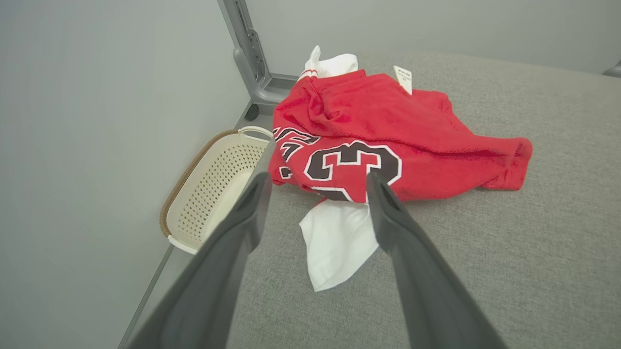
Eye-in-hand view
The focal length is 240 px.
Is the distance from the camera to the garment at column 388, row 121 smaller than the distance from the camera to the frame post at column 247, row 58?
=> Yes
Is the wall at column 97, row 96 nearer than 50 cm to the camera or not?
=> Yes
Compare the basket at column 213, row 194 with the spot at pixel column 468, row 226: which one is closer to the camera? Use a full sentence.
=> When the basket at column 213, row 194 and the spot at pixel column 468, row 226 are compared by distance to the camera, the closer is the spot at pixel column 468, row 226.
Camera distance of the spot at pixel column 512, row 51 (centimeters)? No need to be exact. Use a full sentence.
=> The spot at pixel column 512, row 51 has a depth from the camera of 56 cm.
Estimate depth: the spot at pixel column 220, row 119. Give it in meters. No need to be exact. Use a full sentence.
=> In camera coordinates, the spot at pixel column 220, row 119 has a depth of 0.66 m.
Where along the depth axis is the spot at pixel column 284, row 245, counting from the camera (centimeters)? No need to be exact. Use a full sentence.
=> Along the camera's viewing axis, the spot at pixel column 284, row 245 is 23 cm out.
